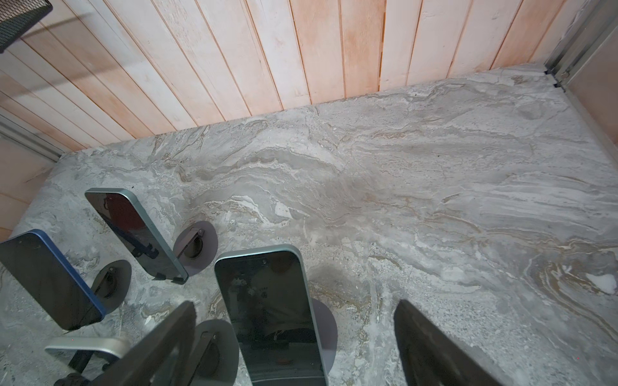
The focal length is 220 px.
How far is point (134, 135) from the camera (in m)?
0.574
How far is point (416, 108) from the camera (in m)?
0.371
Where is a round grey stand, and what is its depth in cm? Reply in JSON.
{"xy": [324, 319], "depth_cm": 26.3}
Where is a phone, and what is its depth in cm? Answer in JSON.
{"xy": [260, 275], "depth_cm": 16.8}
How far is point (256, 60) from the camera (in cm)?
38.7
